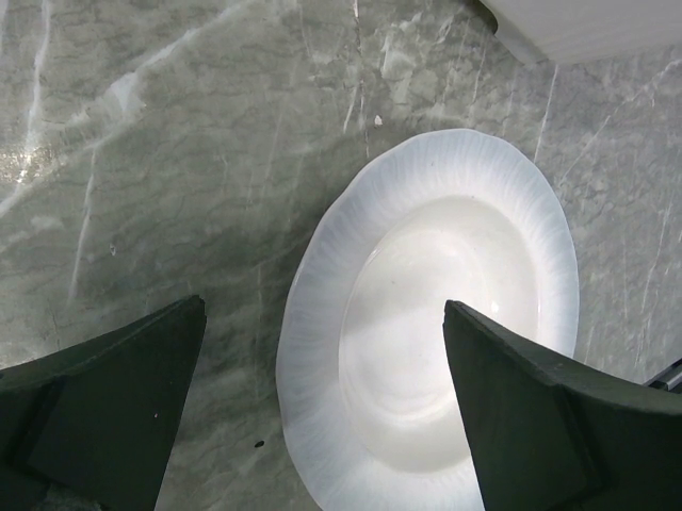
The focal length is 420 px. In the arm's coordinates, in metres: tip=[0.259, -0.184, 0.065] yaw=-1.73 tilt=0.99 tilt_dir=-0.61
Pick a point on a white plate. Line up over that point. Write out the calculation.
White plate: pixel (451, 217)
Going straight down, the gripper lands at: (304, 302)
Offset right in the image: about 0.098 m
Offset up in the image: about 0.037 m
Image right, in the arm's axes = (cos(yaw), sin(yaw)) = (cos(-1.73), sin(-1.73)) = (-0.159, -0.987)
Image up, in the arm's axes = (-sin(yaw), cos(yaw)) = (0.987, -0.159)
Move = offset right * image right + offset up * image up = 0.098 * (-0.159, -0.987) + 0.037 * (0.987, -0.159) = (0.021, -0.103) m
Target = tip + move = (0.259, -0.184) + (0.021, -0.103) = (0.280, -0.287) m
Distance to move = sqrt(0.021^2 + (-0.103)^2) = 0.105 m
Already lined up (within 0.02 m)? 0.105 >= 0.02, so no
